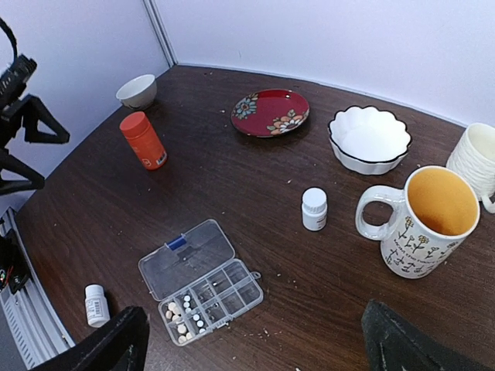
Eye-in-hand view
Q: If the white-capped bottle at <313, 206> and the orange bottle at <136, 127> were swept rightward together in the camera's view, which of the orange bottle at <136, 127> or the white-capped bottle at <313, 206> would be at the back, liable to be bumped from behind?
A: the orange bottle
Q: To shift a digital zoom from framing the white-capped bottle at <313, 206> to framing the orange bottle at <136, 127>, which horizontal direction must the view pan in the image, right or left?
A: left
